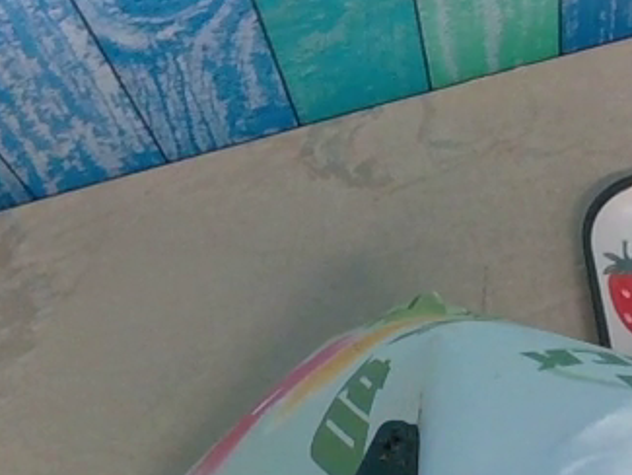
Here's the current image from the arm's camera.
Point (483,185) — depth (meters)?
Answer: 0.447 meters
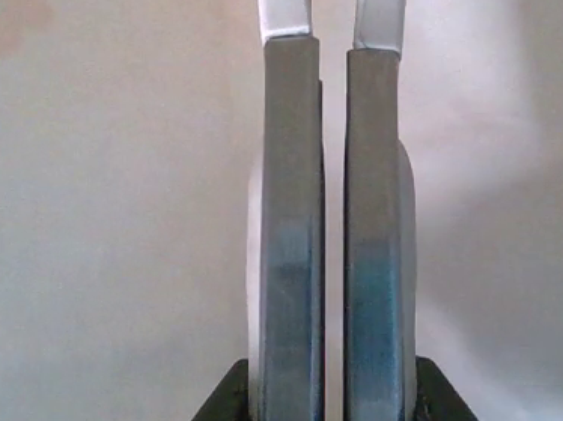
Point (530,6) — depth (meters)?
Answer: 0.147 meters
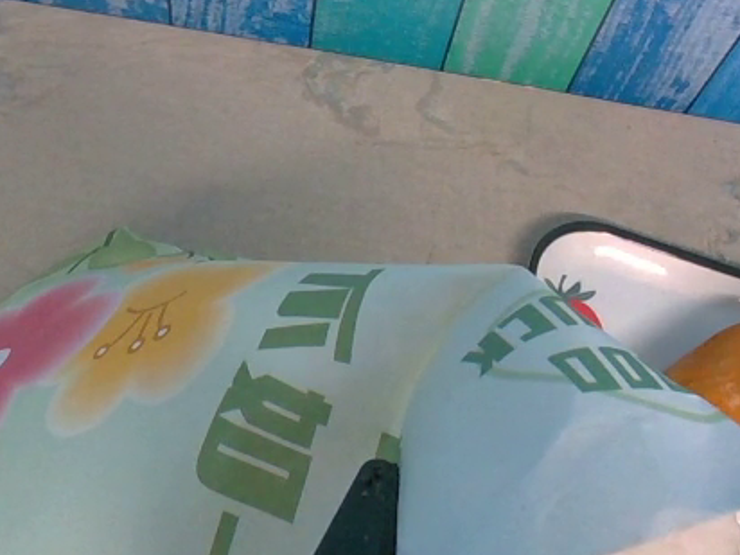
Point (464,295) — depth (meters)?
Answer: 0.120 meters
